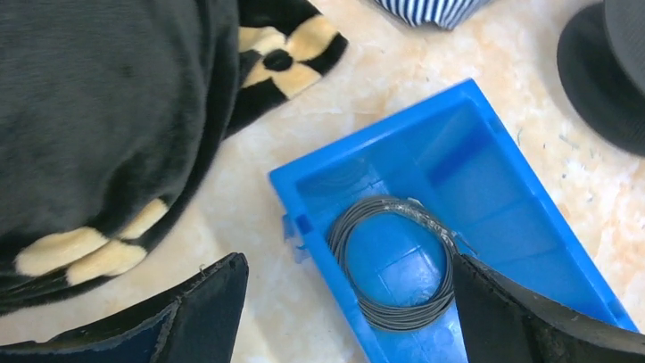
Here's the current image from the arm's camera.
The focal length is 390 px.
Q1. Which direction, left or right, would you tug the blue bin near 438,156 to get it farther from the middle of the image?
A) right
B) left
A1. A) right

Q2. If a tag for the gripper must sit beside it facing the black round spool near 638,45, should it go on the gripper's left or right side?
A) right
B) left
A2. A) right

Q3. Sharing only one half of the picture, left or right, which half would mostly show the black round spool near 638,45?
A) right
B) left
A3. A) right

